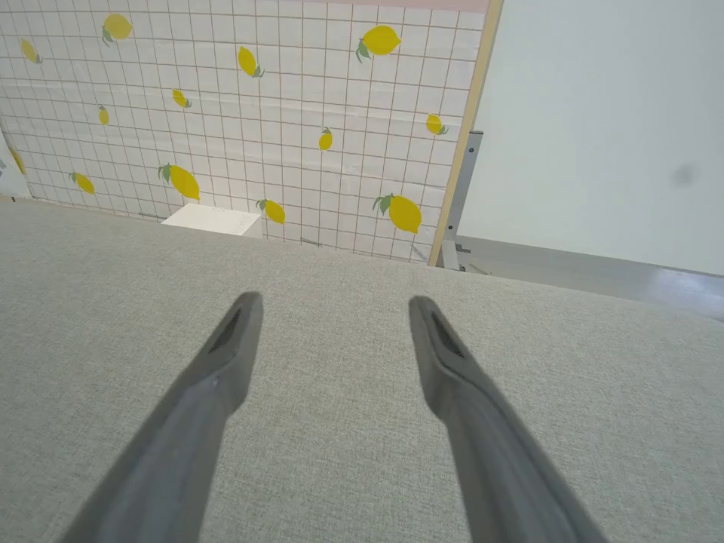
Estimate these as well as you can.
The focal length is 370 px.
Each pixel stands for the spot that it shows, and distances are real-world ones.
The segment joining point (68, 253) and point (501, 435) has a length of 446 millimeters.
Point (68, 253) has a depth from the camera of 356 millimeters.
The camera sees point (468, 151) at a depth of 949 millimeters.
